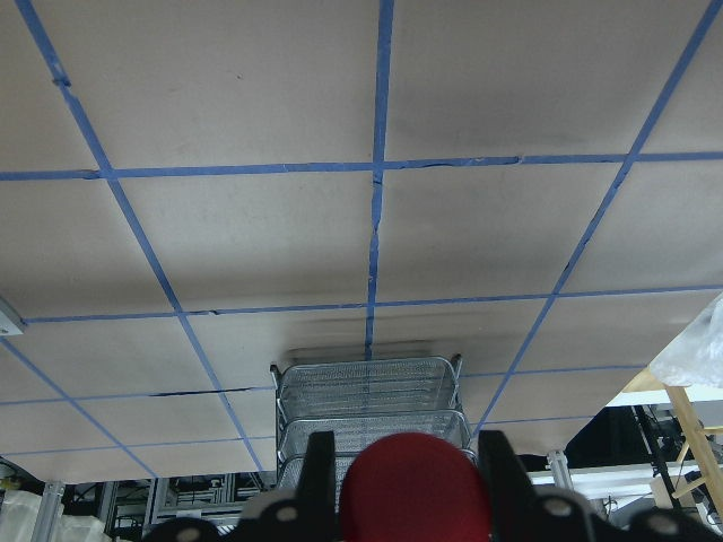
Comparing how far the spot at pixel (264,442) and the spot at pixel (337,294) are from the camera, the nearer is the spot at pixel (337,294).
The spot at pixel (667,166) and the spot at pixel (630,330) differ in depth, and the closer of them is the spot at pixel (667,166).
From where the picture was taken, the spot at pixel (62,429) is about 37.2 inches away.
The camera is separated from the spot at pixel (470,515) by 4.9 inches.
